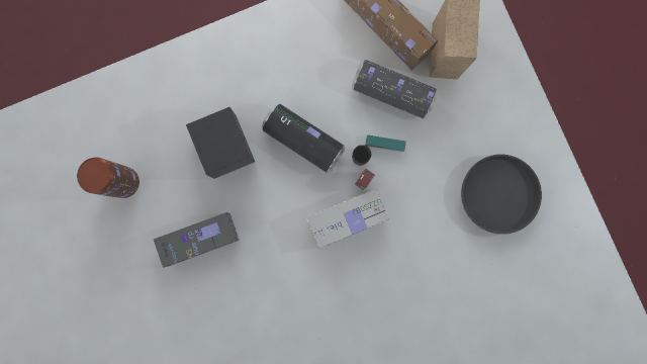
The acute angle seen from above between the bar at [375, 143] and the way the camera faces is 86 degrees.
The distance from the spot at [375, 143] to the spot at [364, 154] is 2.6 cm.
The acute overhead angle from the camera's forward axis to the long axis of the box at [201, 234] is 65 degrees.
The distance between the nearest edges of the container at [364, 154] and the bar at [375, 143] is 0.8 cm.
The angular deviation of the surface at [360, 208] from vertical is 90 degrees.
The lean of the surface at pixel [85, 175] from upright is 90 degrees.
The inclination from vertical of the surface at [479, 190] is 90 degrees.
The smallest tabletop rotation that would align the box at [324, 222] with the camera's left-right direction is 23 degrees.
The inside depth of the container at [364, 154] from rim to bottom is 4.0 cm.
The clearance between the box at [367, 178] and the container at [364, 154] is 1.0 cm.
